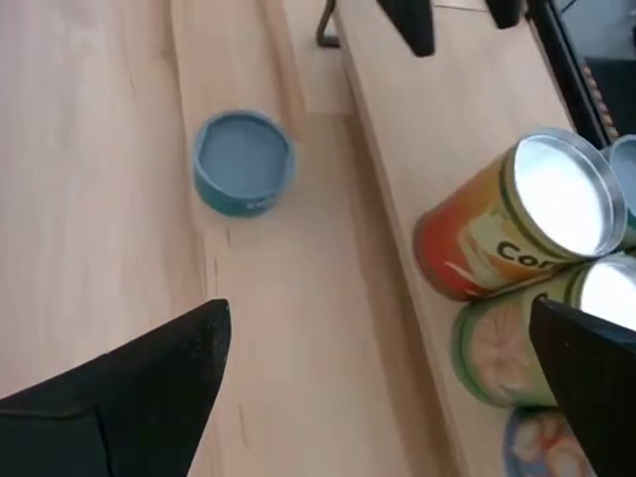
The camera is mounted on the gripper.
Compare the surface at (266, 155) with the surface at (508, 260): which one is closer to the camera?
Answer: the surface at (508, 260)
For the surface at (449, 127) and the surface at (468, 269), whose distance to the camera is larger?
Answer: the surface at (449, 127)
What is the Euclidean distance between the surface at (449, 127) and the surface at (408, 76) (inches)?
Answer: about 2.0 inches
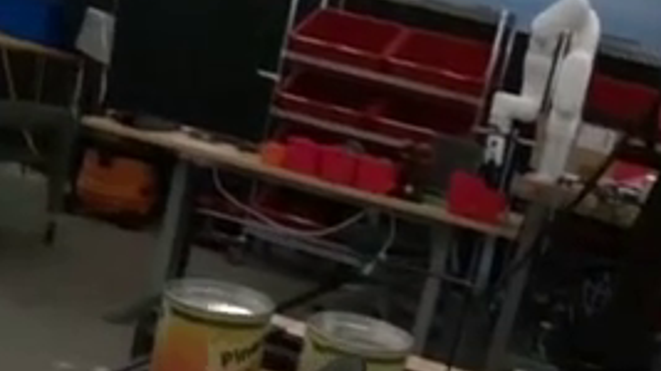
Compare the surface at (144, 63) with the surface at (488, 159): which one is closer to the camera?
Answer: the surface at (488, 159)
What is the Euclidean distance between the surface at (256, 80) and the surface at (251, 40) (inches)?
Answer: about 7.7 inches
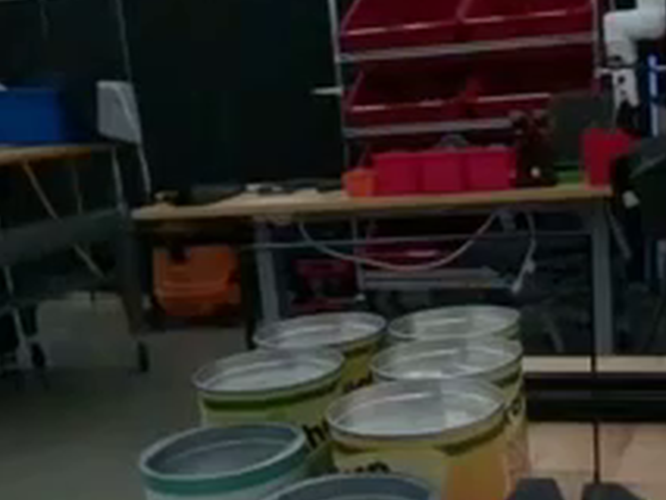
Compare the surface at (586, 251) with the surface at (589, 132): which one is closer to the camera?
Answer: the surface at (589, 132)
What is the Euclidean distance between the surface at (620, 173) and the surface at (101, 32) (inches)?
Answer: about 171.5 inches
